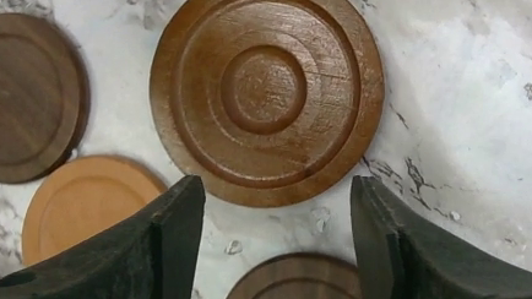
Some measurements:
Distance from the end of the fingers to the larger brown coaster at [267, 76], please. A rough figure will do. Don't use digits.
eight centimetres

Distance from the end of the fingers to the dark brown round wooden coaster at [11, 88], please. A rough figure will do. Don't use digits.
eighteen centimetres

